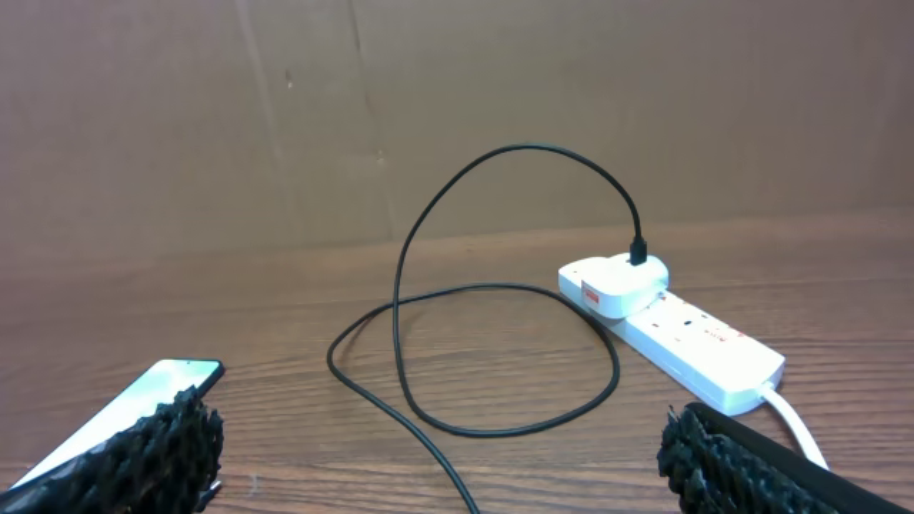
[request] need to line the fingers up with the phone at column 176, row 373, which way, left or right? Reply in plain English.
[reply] Measured against the claw, the phone at column 176, row 373 lies left.
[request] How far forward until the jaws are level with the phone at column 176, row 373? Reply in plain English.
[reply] The gripper's remaining advance to be level with the phone at column 176, row 373 is 0.263 m.
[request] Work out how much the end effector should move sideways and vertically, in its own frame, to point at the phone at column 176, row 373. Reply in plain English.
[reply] The alignment correction needed for the phone at column 176, row 373 in gripper coordinates is 0.254 m to the left and 0.201 m down.
